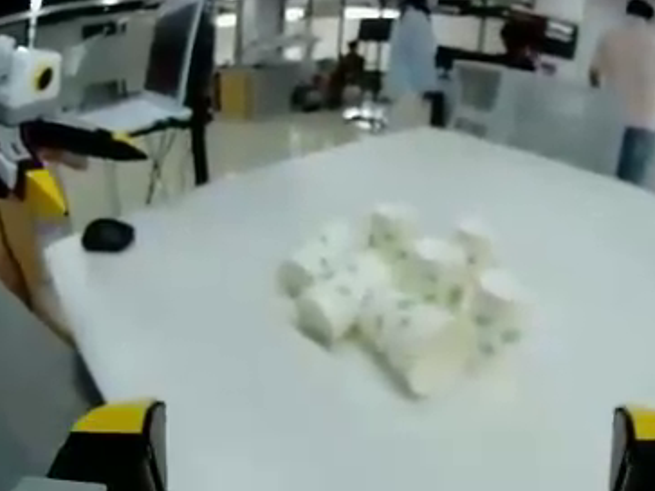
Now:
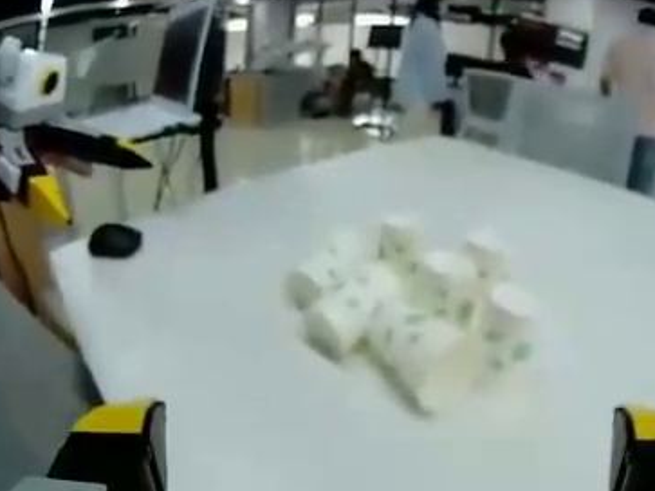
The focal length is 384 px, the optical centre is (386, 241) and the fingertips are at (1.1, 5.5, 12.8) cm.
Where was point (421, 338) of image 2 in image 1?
[411, 323]
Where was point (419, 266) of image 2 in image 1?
[409, 253]
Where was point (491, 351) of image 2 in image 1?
[482, 335]
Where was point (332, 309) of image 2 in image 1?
[324, 297]
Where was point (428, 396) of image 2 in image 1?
[419, 380]
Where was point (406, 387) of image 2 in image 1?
[397, 371]
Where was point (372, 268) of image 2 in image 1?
[363, 256]
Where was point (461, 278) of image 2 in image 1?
[450, 264]
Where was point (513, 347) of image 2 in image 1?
[503, 331]
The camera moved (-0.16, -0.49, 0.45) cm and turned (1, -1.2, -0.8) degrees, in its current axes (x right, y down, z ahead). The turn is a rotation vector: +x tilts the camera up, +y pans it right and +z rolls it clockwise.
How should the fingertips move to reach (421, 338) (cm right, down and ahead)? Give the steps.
Same point in image 1: (411, 323)
Lens distortion: small
With the camera's turn undone = (411, 323) rotated by (-1, 1.2, 0.8) degrees = (418, 331)
Shift in y = 331 - 338 = -7 px, too small to triangulate
Depth ≈ 28.6 cm
Right of the camera ≈ 2.7 cm
Down from the camera ≈ 7.4 cm
Offset = (right, down, depth) - fingertips = (2.7, 7.4, 28.6) - (1.1, 5.5, 12.8) = (1.6, 1.9, 15.8) cm
Between the fingers? no
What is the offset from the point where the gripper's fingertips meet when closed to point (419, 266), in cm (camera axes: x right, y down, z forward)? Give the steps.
Same point in image 1: (409, 253)
Lens distortion: small
With the camera's turn undone = (409, 253) rotated by (-1, 1.2, 0.8) degrees = (417, 260)
Shift in y = 260 - 266 = -6 px, too small to triangulate
Depth ≈ 36.7 cm
Right of the camera = (x - centre x) × depth / focal length = (419 - 386) × 36.7 / 384 = 3.2 cm
Down from the camera = (y - centre y) × depth / focal length = (266 - 241) × 36.7 / 384 = 2.4 cm
Offset = (right, down, depth) - fingertips = (3.2, 2.4, 36.7) - (1.1, 5.5, 12.8) = (2.1, -3.1, 23.9) cm
Between the fingers? no
